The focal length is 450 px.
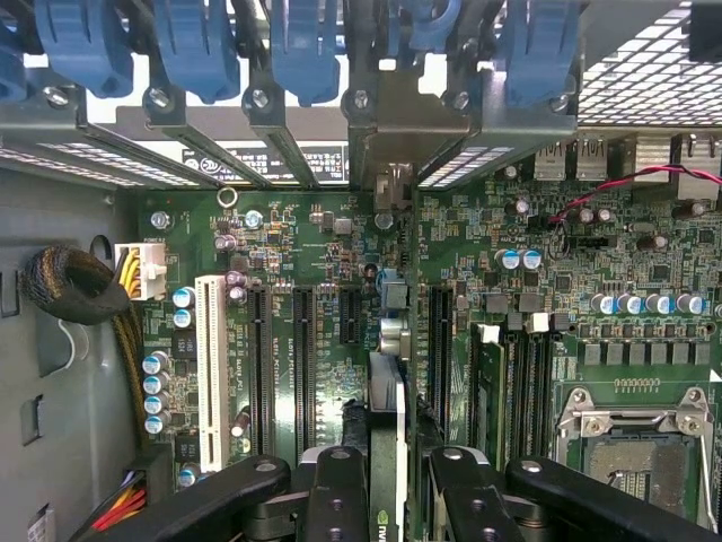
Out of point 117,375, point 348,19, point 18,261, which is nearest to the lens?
point 348,19

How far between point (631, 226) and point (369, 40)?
0.17m

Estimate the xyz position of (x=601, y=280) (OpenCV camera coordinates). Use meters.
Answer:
(0.112, 0.002, 0.204)

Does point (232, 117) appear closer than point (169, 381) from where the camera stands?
Yes

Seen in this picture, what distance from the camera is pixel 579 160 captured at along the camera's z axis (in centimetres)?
18.5

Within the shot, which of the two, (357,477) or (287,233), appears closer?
(357,477)

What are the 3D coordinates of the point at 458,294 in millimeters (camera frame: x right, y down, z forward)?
(45, 8, 203)

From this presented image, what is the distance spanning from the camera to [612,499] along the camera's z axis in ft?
0.28

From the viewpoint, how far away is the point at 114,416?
0.19 m

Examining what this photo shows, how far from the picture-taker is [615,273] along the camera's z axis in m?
0.20

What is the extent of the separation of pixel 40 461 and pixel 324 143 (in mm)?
141

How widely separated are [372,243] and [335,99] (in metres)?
0.12

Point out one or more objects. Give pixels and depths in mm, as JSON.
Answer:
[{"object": "gpu", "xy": [384, 417], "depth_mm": 130}, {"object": "CPU socket", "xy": [637, 451], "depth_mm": 209}, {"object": "green motherboard", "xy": [316, 225], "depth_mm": 200}, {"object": "blue latches", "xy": [304, 44], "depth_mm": 76}]

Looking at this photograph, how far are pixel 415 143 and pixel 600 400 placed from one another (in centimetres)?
17.1

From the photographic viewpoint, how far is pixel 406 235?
19.9cm

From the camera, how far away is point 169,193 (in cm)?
19.7

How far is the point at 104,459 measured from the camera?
0.599 ft

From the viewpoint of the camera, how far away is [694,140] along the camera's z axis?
0.559ft
